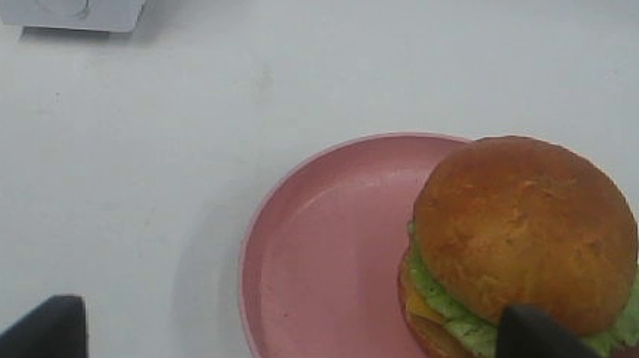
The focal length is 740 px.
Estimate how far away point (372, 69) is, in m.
0.520
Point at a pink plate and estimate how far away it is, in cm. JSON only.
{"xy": [322, 289], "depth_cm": 39.8}
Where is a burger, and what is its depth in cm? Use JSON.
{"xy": [521, 255], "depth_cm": 31.5}
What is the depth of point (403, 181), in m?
0.447
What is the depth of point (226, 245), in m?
0.417
